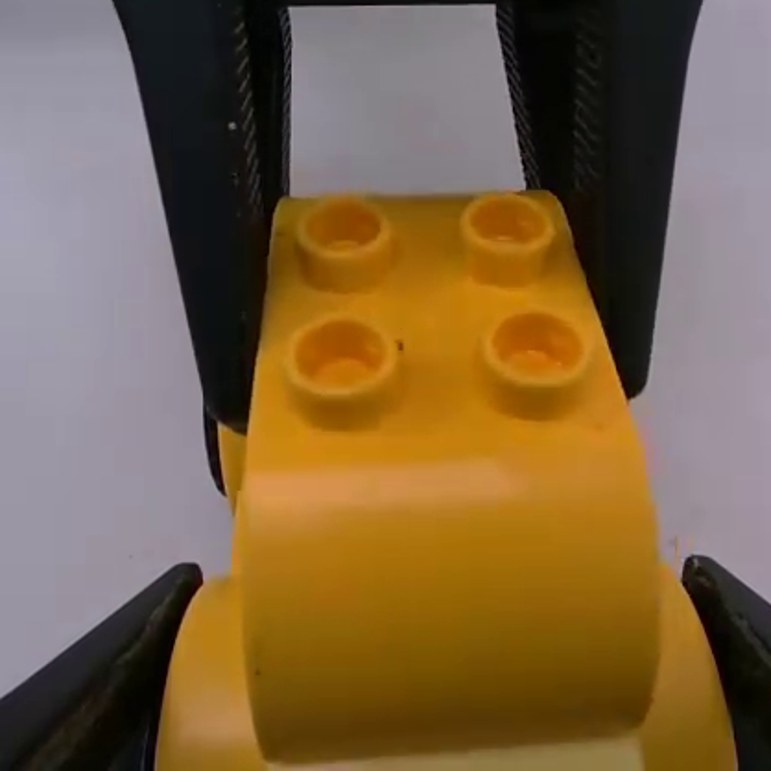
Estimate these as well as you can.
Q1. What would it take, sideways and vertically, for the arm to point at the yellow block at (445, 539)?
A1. Translate 0.0cm left and 3.4cm up.

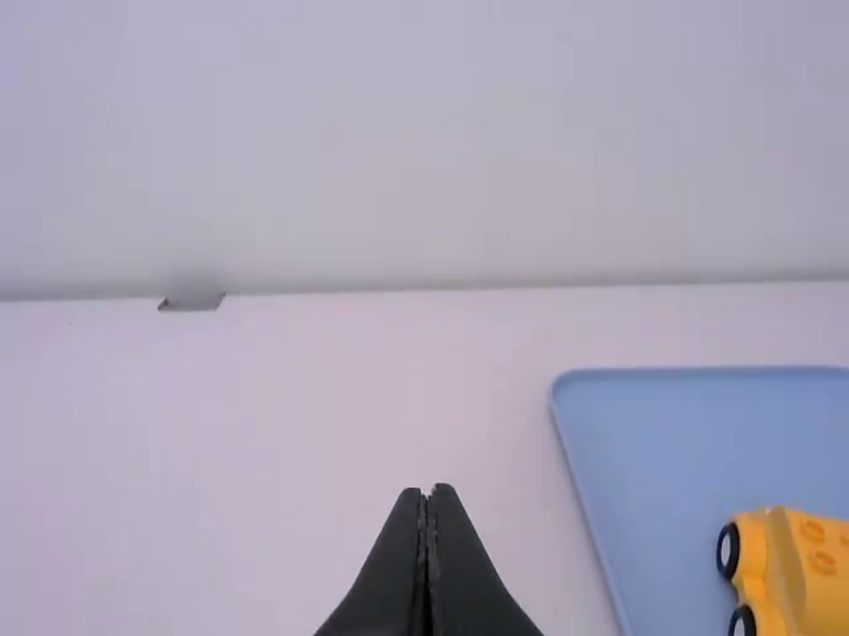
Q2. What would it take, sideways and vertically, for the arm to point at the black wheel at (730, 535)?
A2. Translate 16.4cm right and 15.4cm down.

